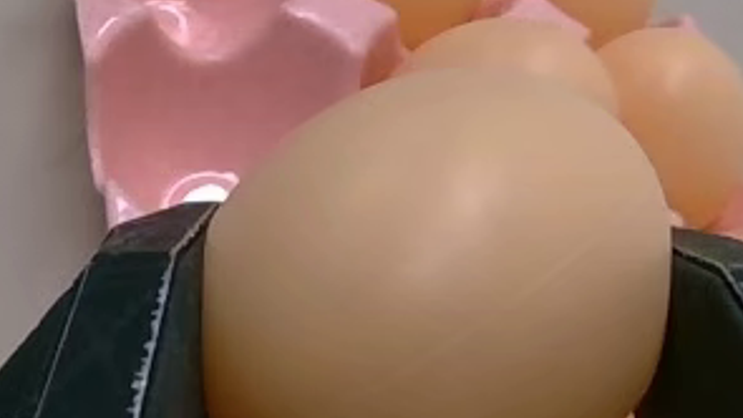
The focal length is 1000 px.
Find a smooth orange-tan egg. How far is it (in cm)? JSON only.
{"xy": [688, 107], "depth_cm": 18.9}
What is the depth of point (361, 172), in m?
0.08
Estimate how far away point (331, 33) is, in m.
0.18
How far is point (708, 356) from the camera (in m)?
0.08
